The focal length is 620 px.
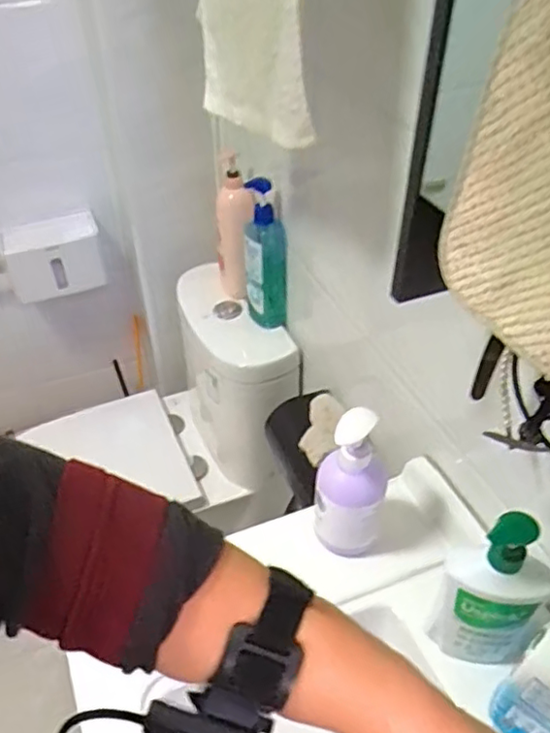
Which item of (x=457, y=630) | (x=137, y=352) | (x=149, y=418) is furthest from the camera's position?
(x=137, y=352)

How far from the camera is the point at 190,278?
1.27m

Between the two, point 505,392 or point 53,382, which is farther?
point 53,382

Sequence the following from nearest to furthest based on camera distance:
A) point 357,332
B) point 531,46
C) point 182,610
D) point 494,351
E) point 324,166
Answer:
1. point 182,610
2. point 531,46
3. point 494,351
4. point 324,166
5. point 357,332

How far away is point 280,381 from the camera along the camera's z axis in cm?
110.2

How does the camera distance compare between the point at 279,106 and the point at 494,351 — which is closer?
the point at 494,351

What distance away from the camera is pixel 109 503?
0.28m

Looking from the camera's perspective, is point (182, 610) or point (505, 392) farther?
point (505, 392)

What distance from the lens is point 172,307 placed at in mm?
1504

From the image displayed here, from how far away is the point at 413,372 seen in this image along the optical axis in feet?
3.97

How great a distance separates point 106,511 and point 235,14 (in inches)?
22.65

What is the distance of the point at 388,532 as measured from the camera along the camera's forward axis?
0.76 metres

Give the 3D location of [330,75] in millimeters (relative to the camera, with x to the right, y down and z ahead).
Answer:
(79, -422, 941)

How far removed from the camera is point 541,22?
332mm

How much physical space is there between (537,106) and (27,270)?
1.18 meters

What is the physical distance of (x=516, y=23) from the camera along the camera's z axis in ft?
1.12

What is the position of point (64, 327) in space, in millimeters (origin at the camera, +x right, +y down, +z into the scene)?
(-505, -93, 1471)

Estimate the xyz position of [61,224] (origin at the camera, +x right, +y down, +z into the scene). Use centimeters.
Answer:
(-44.6, -29.4, 129.6)

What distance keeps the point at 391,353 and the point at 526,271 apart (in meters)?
0.84

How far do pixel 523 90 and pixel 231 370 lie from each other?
808 mm

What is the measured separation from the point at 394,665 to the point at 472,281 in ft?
0.81

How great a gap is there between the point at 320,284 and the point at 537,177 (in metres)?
0.82

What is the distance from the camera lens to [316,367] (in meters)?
1.22
